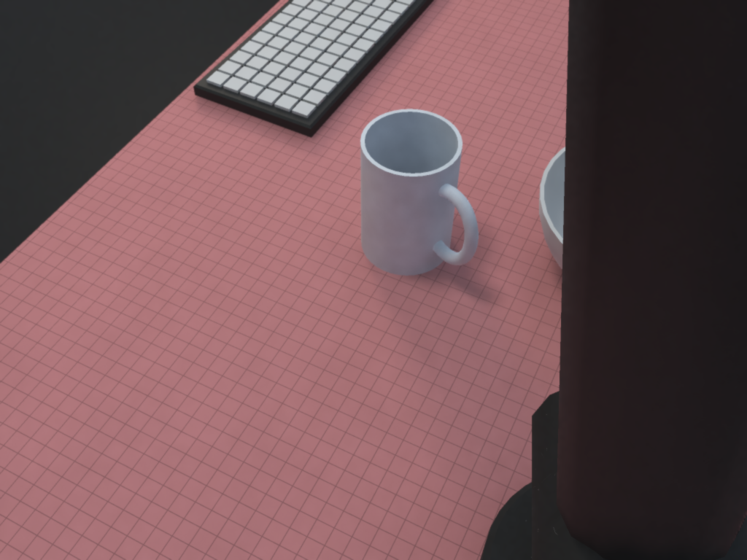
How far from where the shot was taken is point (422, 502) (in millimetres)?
500

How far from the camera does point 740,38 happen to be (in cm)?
13.8

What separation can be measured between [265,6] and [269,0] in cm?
2.8

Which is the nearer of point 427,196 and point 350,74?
point 427,196

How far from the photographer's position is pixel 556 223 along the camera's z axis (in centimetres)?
62.0

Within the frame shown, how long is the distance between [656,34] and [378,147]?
0.455 meters

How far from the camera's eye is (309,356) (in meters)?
0.569

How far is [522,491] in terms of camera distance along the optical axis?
469 millimetres

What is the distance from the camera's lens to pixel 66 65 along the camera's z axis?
1.789m

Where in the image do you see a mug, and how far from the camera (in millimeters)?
(413, 201), 556 millimeters

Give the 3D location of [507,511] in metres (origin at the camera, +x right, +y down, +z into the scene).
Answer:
(0.078, 0.135, 0.460)

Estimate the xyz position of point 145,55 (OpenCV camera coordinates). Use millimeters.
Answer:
(-524, -515, 1814)

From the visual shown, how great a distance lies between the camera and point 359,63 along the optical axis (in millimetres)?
771

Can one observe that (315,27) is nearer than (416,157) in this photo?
No

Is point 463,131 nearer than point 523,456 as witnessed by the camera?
No

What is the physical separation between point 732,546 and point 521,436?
0.671 feet

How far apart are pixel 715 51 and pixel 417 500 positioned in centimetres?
40.3

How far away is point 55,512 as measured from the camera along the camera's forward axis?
0.493 metres
